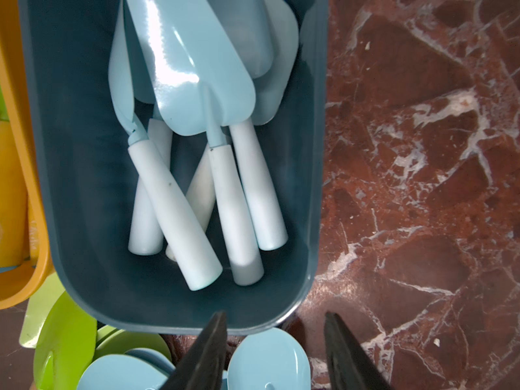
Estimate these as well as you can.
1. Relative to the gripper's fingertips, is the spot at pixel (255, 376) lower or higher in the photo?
lower
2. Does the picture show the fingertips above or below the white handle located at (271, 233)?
below
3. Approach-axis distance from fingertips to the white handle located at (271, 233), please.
78 millimeters
